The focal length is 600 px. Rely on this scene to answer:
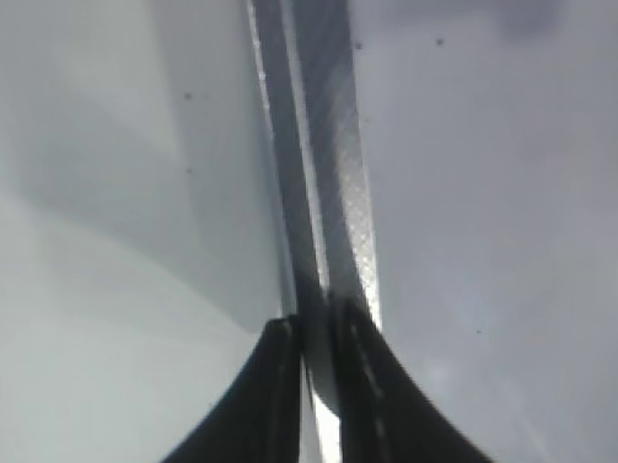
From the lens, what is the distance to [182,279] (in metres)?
0.129

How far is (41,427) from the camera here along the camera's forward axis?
0.141 metres

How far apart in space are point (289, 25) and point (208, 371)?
8.0cm

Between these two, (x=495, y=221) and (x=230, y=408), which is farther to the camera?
(x=495, y=221)

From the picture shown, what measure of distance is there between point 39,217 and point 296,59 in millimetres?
59

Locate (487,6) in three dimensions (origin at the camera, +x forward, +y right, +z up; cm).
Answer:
(10.5, 3.1, 3.9)

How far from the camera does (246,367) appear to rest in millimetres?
97

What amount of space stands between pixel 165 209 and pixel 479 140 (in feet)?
0.208

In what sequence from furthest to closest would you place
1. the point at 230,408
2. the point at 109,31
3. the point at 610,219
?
the point at 610,219
the point at 109,31
the point at 230,408

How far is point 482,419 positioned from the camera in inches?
6.00

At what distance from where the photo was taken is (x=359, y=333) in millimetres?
109

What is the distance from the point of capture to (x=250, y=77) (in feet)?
0.354

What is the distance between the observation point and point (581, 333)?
0.469ft

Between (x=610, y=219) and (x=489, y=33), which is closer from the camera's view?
(x=489, y=33)

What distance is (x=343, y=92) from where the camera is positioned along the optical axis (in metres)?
0.109

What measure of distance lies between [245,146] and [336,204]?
0.068ft

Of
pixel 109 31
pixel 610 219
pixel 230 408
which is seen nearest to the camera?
pixel 230 408

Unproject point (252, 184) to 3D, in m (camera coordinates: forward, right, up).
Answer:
(0.118, -0.011, 0.009)

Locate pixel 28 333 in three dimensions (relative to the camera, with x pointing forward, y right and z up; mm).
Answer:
(130, -59, -22)

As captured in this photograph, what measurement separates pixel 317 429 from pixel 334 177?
6.1 centimetres

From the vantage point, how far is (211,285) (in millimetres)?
129

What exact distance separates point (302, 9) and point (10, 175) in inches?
2.49
